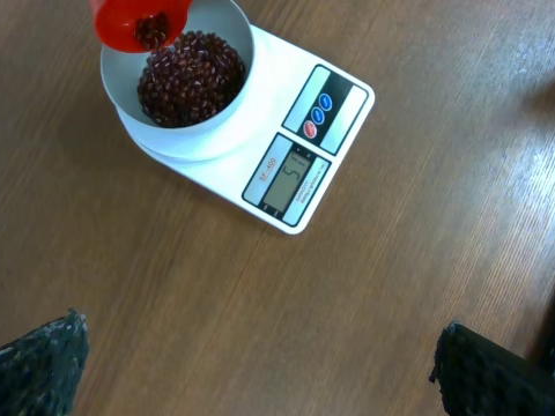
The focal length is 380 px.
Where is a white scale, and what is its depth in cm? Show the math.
Position in the image: (268, 168)
Edge pixels: (202, 185), (283, 41)
Size in pixels = sqrt((283 - 202)^2 + (185 - 41)^2) = 165 px
True size: about 15.2 cm
Distance = focal length * true size / size in pixels = 380 * 15.2 / 165 = 35.0 cm
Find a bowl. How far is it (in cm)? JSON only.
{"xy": [216, 16], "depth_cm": 31.1}
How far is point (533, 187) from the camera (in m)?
0.334
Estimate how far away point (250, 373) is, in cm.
33.1
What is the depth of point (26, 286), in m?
0.357
